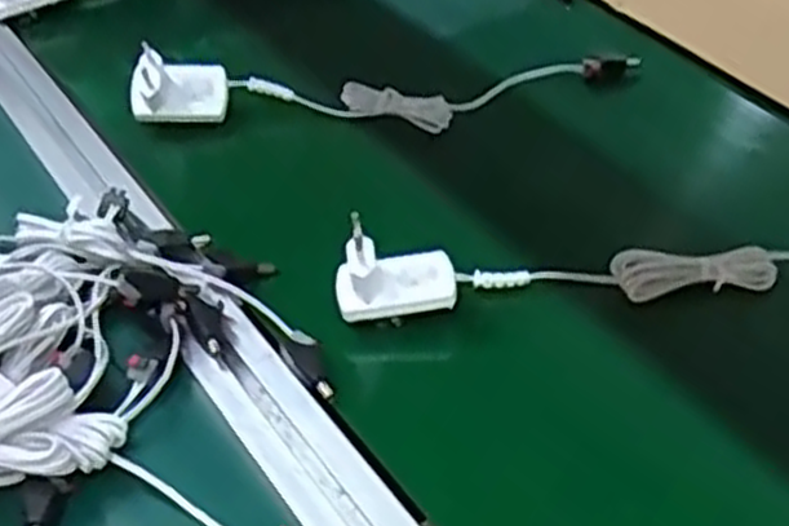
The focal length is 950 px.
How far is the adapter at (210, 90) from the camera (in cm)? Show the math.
Endpoints: (138, 55), (632, 68)
Actual size ≈ 32.3 cm
Size in the image = √((632 − 138)² + (68 − 55)²) = 494 px
Distance = focal length × actual size / size in the image = 950 × 32.3 / 494 = 62.1 cm
